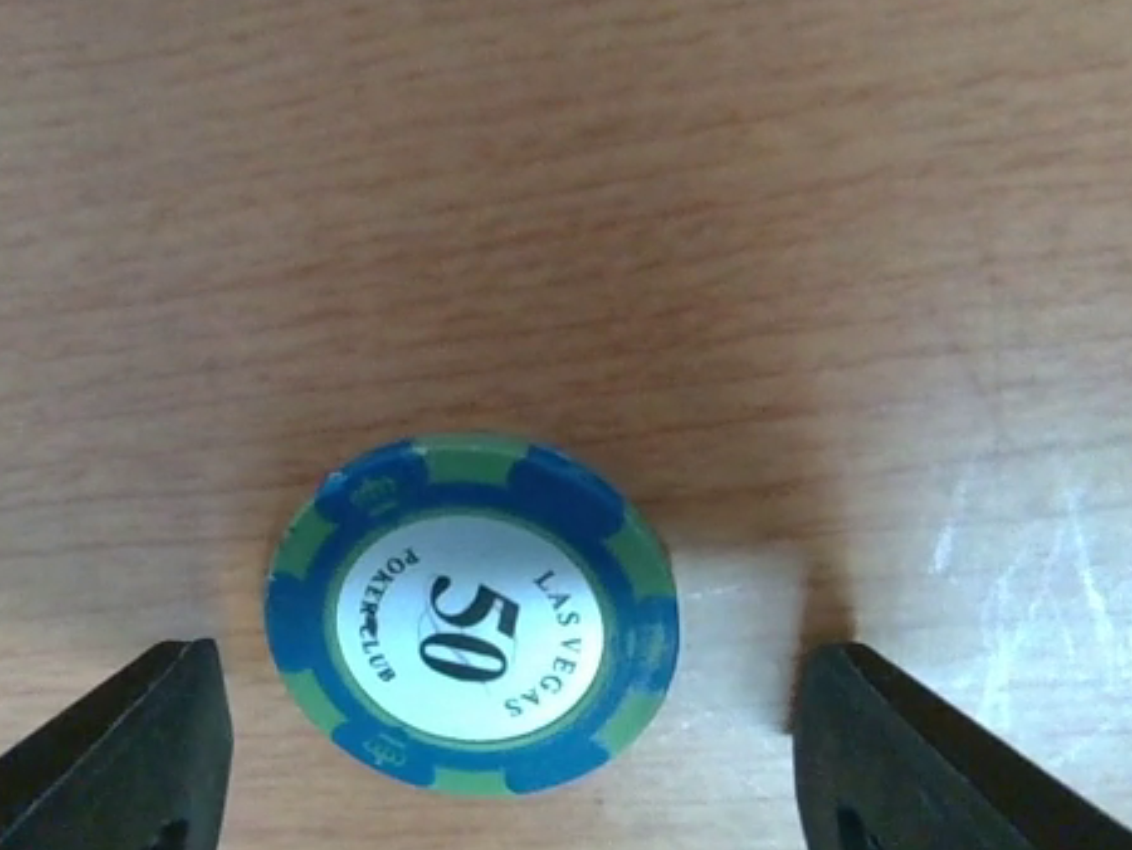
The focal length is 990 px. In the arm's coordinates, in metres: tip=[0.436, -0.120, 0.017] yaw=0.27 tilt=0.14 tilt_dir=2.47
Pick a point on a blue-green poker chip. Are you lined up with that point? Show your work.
Blue-green poker chip: pixel (474, 599)
Where the gripper would land: (513, 701)
Gap right in the picture ≈ -0.004 m
Gap up in the picture ≈ 0.012 m
Picture right, in the arm's axes = (cos(yaw), sin(yaw)) = (cos(0.27), sin(0.27)) = (0.964, 0.267)
Picture up, in the arm's axes = (-sin(yaw), cos(yaw)) = (-0.267, 0.964)
Move = gap right × picture right + gap up × picture up = -0.004 × (0.964, 0.267) + 0.012 × (-0.267, 0.964) = (-0.007, 0.011) m
Target = tip + move = (0.436, -0.120) + (-0.007, 0.011) = (0.429, -0.109) m
Length of the move = √((-0.007)² + 0.011²) = 0.013 m
Lined up (within 0.02 m)? 0.013 < 0.02, so yes
